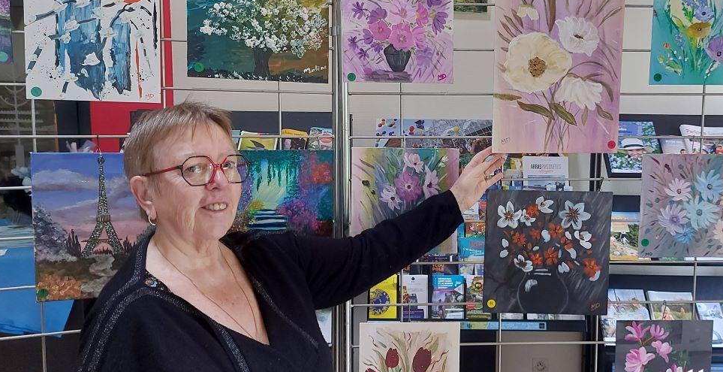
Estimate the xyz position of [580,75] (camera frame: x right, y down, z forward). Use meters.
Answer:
(0.64, -0.32, 1.56)

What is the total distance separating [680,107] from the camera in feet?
9.13

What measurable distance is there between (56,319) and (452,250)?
1333 mm

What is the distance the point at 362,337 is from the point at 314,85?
1.35 meters

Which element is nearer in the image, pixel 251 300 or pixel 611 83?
pixel 251 300

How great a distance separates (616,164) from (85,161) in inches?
80.8

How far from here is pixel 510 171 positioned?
7.17ft

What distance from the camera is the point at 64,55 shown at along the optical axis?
1.40 m

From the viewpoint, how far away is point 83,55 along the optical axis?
141cm

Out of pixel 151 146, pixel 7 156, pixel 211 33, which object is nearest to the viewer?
pixel 151 146

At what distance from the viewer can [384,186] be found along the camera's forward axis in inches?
62.8

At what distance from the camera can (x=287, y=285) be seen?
4.49ft

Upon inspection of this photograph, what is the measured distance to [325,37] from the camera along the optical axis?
4.98 ft

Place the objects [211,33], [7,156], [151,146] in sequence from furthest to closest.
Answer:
[7,156] → [211,33] → [151,146]

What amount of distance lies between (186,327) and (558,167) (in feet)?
4.65

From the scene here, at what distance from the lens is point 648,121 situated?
239 centimetres

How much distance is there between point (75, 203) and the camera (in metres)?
1.48

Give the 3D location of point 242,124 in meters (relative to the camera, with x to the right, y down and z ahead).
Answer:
(-0.50, -0.26, 2.23)

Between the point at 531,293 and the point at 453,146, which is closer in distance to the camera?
the point at 531,293

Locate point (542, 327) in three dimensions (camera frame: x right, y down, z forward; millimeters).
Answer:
(762, 594, 2273)

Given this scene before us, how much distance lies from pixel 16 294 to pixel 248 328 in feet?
2.82

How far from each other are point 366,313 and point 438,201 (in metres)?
0.78

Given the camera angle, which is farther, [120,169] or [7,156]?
[7,156]
